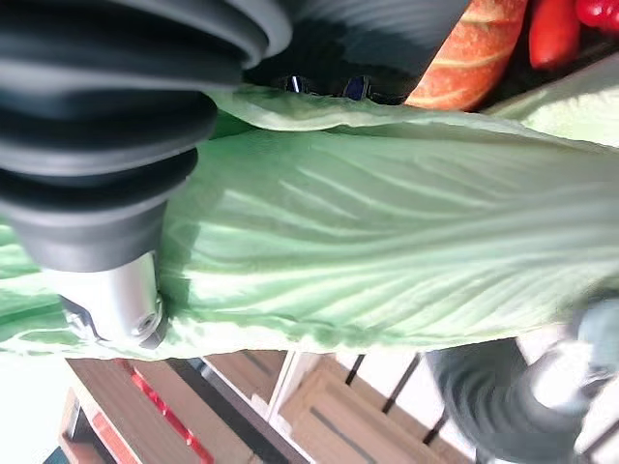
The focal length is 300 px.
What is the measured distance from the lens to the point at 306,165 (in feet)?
0.30

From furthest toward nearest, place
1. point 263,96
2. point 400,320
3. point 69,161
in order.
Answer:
point 400,320 > point 263,96 > point 69,161

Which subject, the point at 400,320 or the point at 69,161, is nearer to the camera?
the point at 69,161

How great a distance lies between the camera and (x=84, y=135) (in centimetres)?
3.8

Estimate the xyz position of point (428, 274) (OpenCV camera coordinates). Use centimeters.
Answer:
(4.3, 0.9, 9.8)

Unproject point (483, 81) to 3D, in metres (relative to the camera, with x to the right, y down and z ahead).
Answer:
(0.185, -0.161, 0.303)

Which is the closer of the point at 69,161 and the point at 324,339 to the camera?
the point at 69,161

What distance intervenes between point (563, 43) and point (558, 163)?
29.4cm

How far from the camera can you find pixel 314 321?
10.1cm

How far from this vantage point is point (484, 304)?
10.9 centimetres

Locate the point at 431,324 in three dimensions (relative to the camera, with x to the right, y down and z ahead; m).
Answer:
(0.050, 0.029, 0.112)

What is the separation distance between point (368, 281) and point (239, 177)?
5.0 cm

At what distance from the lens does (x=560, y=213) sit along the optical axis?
111mm

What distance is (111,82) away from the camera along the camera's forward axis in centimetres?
3.7

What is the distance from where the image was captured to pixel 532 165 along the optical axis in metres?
0.11

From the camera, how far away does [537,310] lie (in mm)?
108

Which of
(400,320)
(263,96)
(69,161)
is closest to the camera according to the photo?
(69,161)

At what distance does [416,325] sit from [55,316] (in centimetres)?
11.6

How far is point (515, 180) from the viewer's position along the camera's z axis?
110 millimetres

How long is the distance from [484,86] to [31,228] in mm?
380

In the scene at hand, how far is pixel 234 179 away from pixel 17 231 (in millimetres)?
51
